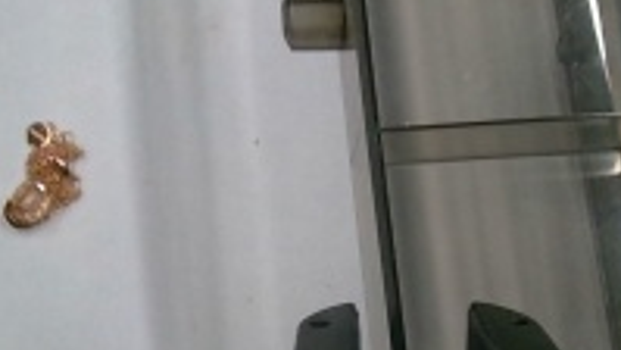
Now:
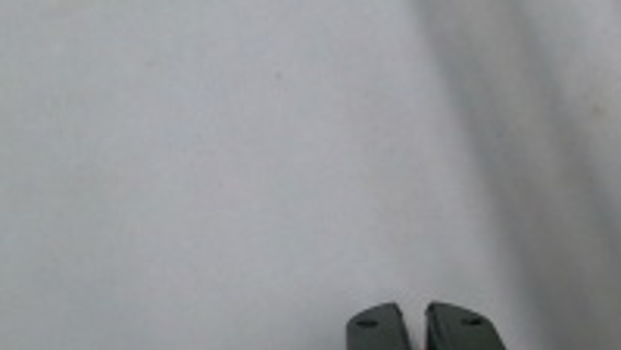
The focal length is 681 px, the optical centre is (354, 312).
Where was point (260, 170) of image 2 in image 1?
out of view
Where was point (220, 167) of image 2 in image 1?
out of view
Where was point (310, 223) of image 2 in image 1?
[21, 42]
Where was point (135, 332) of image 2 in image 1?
out of view
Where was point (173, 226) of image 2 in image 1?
out of view
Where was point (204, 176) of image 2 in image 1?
out of view
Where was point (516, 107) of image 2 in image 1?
[170, 12]
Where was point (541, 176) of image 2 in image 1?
[171, 55]
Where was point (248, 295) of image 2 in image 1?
out of view
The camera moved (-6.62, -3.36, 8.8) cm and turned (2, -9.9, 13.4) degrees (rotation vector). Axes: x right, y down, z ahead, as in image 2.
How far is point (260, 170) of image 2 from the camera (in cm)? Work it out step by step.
Match in image 1: out of view, so can't triangulate
Depth ≈ 12.0 cm
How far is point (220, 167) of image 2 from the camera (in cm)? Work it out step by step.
Match in image 1: out of view, so can't triangulate
Depth ≈ 12.1 cm
